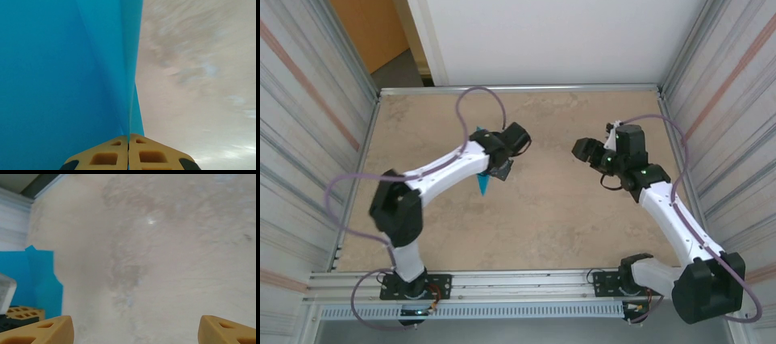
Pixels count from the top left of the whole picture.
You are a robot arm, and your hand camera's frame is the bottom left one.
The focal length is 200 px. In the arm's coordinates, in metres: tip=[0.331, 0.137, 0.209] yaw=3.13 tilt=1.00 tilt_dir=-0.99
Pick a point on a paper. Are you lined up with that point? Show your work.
Paper: at (33, 274)
Where the gripper would land if lowered straight down: (248, 319)
Error right in the picture ≈ -0.252 m
Error up in the picture ≈ 0.063 m
Picture right, in the arm's axes = (cos(yaw), sin(yaw)) = (cos(3.13), sin(3.13)) = (-1.000, 0.012)
Picture up, in the arm's axes = (-sin(yaw), cos(yaw)) = (-0.012, -1.000)
Move = error right * picture right + error up * picture up = -0.252 * (-1.000, 0.012) + 0.063 * (-0.012, -1.000) = (0.251, -0.066) m
Goal = tip + move = (0.331, 0.137) + (0.251, -0.066) = (0.582, 0.071) m
Length of the move = sqrt(0.251^2 + (-0.066)^2) = 0.260 m
Lined up (within 0.02 m)? 0.260 >= 0.02, so no
